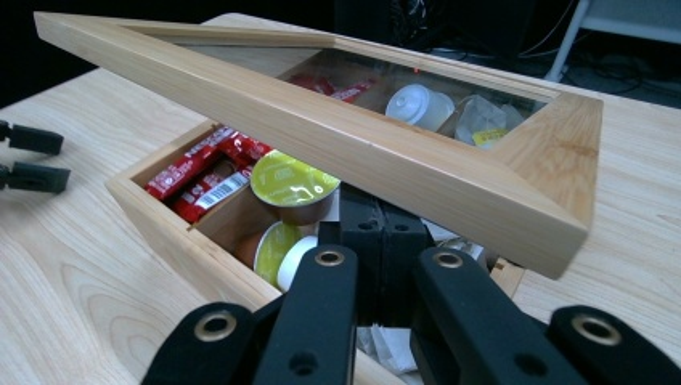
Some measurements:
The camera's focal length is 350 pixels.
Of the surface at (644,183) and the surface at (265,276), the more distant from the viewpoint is the surface at (644,183).
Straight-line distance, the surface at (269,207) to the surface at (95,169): 26.3 cm.
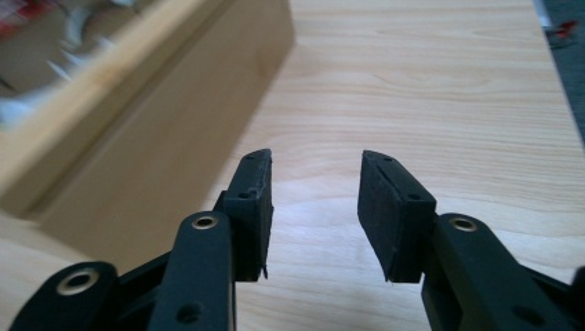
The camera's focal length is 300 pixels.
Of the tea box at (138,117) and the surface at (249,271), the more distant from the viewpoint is the tea box at (138,117).
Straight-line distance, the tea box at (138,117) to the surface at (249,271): 8.5 cm.
